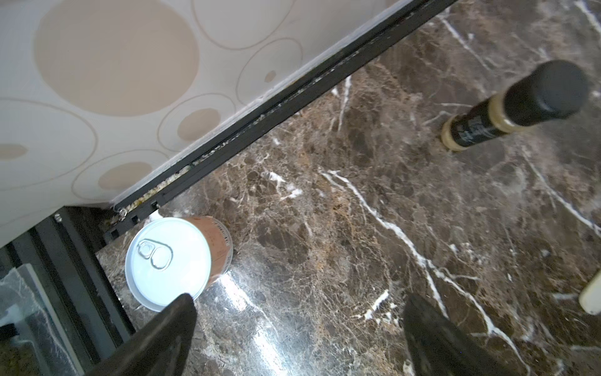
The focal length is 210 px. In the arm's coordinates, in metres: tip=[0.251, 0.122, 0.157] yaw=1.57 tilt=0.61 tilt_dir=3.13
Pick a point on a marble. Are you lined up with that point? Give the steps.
Marble: at (362, 217)
Spot straight below the gripper: (294, 256)
Error right in the picture ≈ 0.080 m
Error up in the picture ≈ 0.041 m
Picture right, in the arm's axes = (cos(yaw), sin(yaw)) = (cos(1.57), sin(1.57)) = (0.001, 1.000)
Picture up, in the arm's axes = (-sin(yaw), cos(yaw)) = (-1.000, 0.001)
Move = error right × picture right + error up × picture up = 0.080 × (0.001, 1.000) + 0.041 × (-1.000, 0.001) = (-0.041, 0.080) m
Target = tip + move = (0.251, 0.122) + (-0.041, 0.080) = (0.210, 0.202) m
Distance to move = √((-0.041)² + 0.080²) = 0.090 m
Lined up (within 0.02 m)? 0.090 ≥ 0.02, so no
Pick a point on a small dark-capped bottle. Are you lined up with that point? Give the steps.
Small dark-capped bottle: at (529, 102)
Spot straight below the gripper: (294, 256)
Error right in the picture ≈ 0.177 m
Error up in the picture ≈ 0.118 m
Picture right, in the arm's axes = (cos(yaw), sin(yaw)) = (cos(1.57), sin(1.57)) = (0.001, 1.000)
Picture up, in the arm's axes = (-sin(yaw), cos(yaw)) = (-1.000, 0.001)
Move = error right × picture right + error up × picture up = 0.177 × (0.001, 1.000) + 0.118 × (-1.000, 0.001) = (-0.118, 0.177) m
Target = tip + move = (0.251, 0.122) + (-0.118, 0.177) = (0.133, 0.299) m
Distance to move = √((-0.118)² + 0.177²) = 0.213 m
Lined up (within 0.02 m)? 0.213 ≥ 0.02, so no
